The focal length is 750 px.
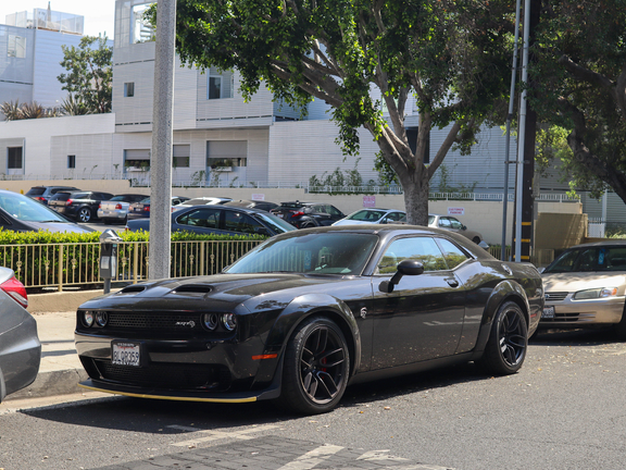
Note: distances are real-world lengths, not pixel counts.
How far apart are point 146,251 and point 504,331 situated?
6825 mm

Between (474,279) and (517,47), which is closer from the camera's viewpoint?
(474,279)

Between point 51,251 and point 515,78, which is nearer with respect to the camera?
point 51,251

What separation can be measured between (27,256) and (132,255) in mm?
1810

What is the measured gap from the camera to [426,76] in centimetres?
1514

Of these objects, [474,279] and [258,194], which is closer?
[474,279]

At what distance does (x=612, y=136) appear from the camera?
21.8 m

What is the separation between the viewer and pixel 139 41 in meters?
49.7

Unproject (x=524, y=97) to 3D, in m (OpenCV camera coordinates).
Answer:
(4.18, -2.72, 14.75)

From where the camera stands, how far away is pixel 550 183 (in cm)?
4008

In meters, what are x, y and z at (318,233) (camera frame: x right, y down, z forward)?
(0.06, -0.02, 7.20)

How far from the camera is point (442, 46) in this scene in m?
14.9

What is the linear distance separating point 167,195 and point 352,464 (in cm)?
512

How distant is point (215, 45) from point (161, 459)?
1266 centimetres

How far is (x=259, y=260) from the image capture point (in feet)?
23.3

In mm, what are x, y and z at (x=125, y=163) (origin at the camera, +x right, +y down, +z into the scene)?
(-12872, -4888, 51420)

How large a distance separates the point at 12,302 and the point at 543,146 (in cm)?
3256

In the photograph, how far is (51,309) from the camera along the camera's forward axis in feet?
37.2

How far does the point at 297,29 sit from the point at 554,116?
5531 millimetres

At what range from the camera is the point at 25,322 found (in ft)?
17.5

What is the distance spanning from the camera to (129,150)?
168 feet

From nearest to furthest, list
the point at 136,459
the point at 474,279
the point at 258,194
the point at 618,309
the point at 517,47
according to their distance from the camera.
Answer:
the point at 136,459 < the point at 474,279 < the point at 618,309 < the point at 517,47 < the point at 258,194

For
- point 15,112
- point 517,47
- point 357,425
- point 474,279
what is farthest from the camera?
point 15,112
